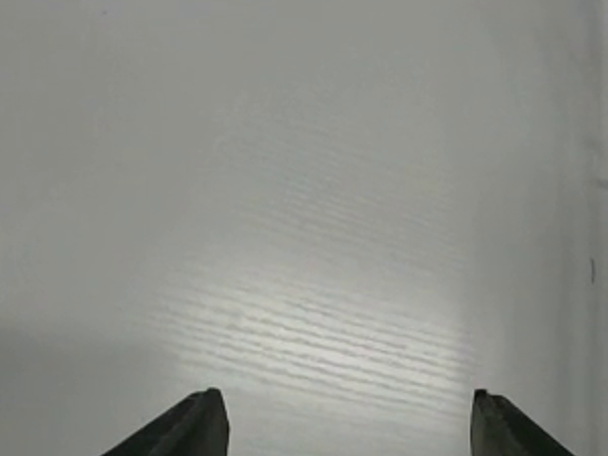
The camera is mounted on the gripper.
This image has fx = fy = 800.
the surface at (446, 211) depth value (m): 0.344
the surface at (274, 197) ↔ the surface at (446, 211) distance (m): 0.077
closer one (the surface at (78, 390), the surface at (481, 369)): surface at (78, 390)
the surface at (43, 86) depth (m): 0.301
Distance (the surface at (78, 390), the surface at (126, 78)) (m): 0.117
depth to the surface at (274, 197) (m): 0.321
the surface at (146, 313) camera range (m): 0.301
